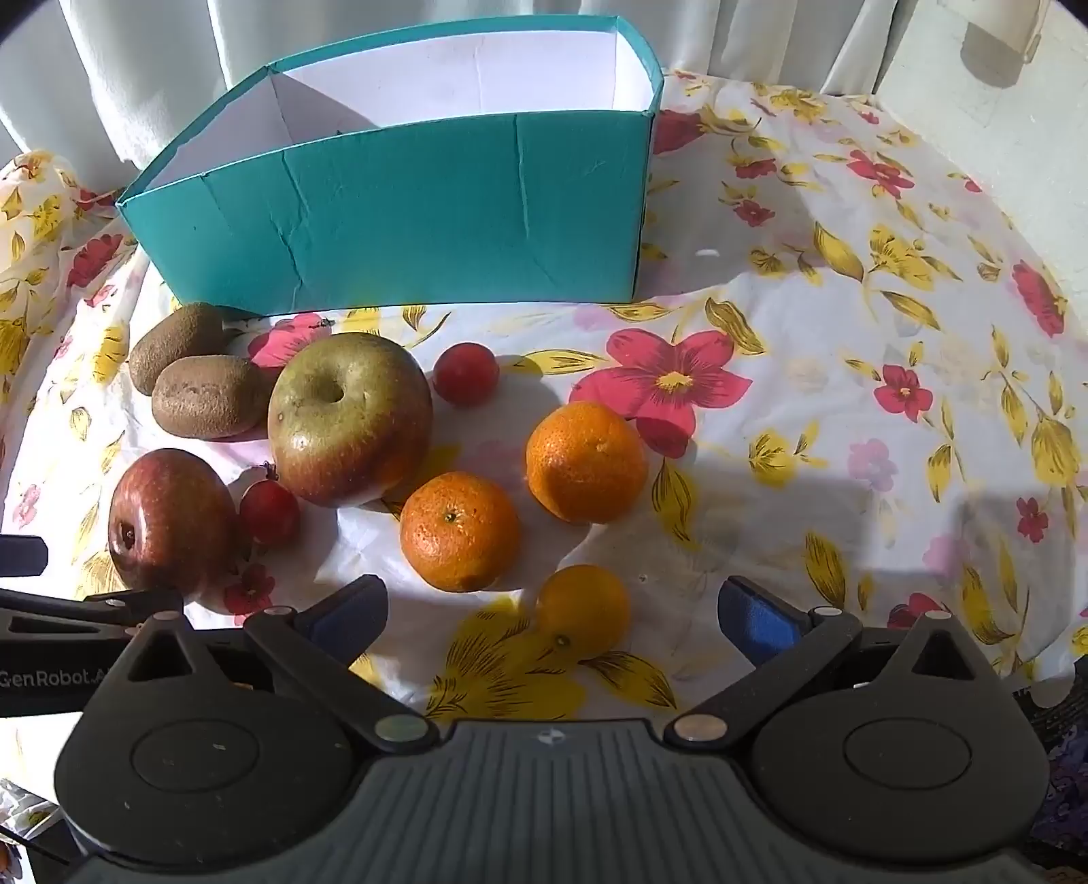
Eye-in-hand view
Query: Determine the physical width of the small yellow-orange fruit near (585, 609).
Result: 3.3 cm
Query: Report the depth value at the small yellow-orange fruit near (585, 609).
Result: 16.1 cm
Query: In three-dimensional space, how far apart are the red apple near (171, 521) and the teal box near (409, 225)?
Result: 16.6 cm
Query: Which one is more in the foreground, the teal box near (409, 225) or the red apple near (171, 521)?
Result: the red apple
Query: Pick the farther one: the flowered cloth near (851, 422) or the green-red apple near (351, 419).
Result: the flowered cloth
